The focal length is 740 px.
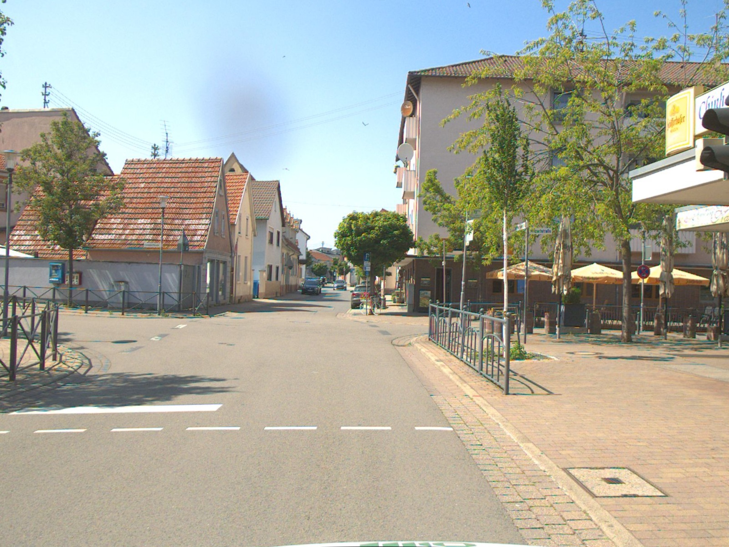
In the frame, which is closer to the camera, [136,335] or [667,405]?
[667,405]

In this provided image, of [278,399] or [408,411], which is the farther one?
[278,399]

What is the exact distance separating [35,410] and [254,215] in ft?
134

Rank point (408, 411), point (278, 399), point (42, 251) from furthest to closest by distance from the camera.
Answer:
point (42, 251), point (278, 399), point (408, 411)

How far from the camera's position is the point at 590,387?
33.2 ft

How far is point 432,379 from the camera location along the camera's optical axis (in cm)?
1164

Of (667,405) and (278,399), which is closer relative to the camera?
(667,405)

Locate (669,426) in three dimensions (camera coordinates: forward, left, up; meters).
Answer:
(7.36, -3.07, -1.47)

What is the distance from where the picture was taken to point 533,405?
866 centimetres

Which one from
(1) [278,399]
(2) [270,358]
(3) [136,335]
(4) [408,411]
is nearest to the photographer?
(4) [408,411]

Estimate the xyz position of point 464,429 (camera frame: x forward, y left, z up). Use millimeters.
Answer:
(7424, -1014, -1499)

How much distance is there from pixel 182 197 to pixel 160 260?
3671 millimetres

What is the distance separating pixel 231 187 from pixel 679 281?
26.9 metres

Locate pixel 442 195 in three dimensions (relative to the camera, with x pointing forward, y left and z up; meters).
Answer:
(34.57, -3.68, 3.52)

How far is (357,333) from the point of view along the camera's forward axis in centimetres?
2225

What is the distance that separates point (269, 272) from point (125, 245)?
876 inches

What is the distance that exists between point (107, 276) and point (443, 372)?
24.5 m

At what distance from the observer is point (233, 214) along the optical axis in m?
44.1

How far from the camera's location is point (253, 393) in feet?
32.3

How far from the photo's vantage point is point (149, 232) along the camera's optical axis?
3791 cm

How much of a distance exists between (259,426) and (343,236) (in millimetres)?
30443

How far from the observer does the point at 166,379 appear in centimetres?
1174

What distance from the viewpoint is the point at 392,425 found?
24.8ft
